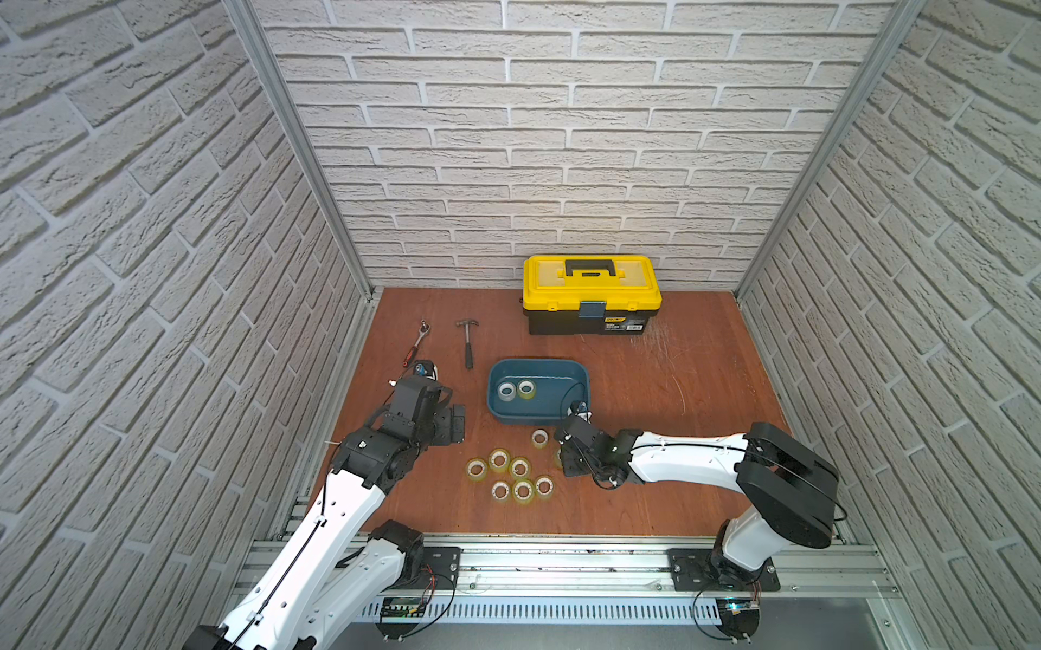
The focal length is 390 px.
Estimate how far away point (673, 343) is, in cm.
110.9
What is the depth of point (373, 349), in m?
1.09
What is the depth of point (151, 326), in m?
0.56
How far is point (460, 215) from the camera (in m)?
1.07
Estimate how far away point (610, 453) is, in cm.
64.6
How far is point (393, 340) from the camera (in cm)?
110.6
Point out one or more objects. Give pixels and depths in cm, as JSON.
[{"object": "grey claw hammer", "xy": [467, 324], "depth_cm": 114.0}, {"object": "yellow tape roll two", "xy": [475, 469], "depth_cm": 87.4}]
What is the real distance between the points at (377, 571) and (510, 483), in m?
0.32
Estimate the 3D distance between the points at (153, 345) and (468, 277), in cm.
77.2
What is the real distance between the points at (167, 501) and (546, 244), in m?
0.95
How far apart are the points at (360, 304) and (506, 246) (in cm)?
51.0
